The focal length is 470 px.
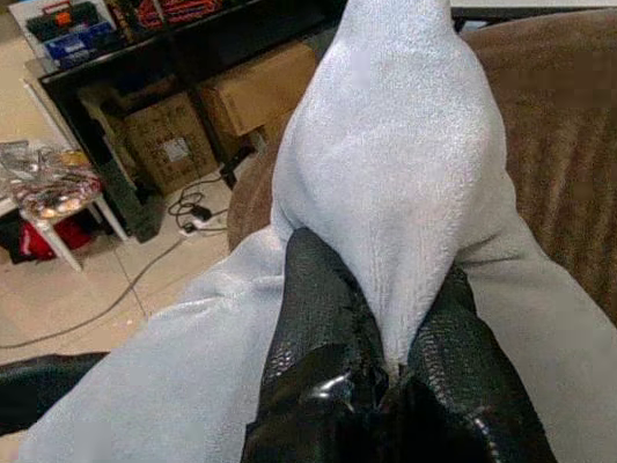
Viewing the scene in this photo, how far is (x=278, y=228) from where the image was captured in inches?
4.75

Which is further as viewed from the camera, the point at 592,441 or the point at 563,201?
the point at 563,201

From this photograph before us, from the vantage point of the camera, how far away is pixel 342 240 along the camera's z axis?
0.247 ft

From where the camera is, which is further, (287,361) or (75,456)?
(75,456)

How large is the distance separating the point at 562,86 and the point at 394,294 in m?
0.52

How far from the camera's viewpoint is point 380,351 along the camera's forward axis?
63mm

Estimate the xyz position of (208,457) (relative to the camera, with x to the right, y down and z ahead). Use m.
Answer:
(-0.019, 0.044, 0.093)

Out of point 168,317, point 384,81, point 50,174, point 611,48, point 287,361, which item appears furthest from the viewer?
point 50,174

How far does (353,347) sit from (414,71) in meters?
0.05

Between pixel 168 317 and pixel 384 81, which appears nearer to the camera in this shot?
pixel 384 81

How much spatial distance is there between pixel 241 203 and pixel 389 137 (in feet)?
1.99

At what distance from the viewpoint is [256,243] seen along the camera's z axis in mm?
135

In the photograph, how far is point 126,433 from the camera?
97 mm

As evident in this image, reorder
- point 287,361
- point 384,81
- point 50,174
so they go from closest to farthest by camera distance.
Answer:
point 287,361 → point 384,81 → point 50,174

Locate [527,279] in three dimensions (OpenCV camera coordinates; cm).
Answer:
(5.1, 1.1, 10.6)

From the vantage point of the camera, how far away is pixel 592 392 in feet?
0.31

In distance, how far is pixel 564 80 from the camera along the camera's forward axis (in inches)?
19.09

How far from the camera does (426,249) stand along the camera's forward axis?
67 millimetres

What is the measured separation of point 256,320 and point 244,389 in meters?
0.01

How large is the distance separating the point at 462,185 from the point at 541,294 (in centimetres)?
4.9

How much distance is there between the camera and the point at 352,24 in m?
0.10

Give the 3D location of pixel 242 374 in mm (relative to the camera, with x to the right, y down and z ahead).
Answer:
(-13, 29, 97)

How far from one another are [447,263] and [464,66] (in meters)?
0.04
